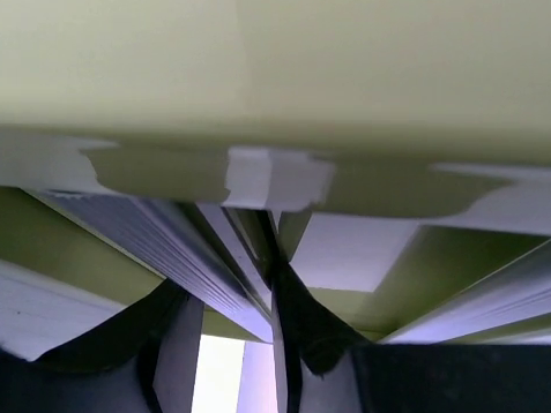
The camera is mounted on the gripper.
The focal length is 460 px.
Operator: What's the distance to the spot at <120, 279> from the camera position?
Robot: About 7.5 inches from the camera.
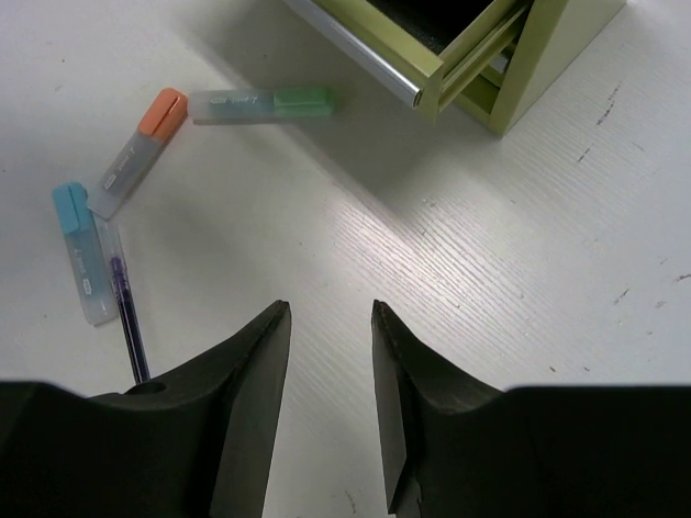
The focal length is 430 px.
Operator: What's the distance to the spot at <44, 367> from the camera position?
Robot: About 13.0 inches from the camera.
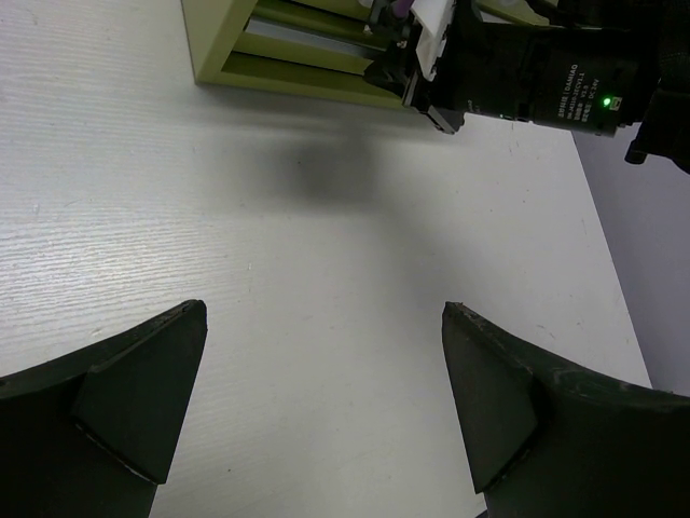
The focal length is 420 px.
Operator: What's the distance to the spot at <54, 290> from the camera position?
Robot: About 9.9 inches from the camera.
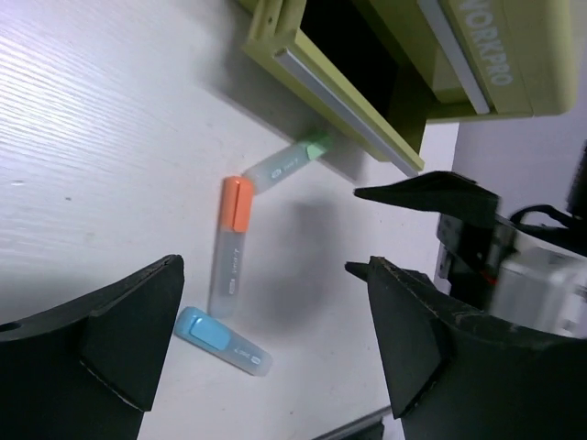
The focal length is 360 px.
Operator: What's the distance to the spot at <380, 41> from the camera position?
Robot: About 15.8 inches from the camera.
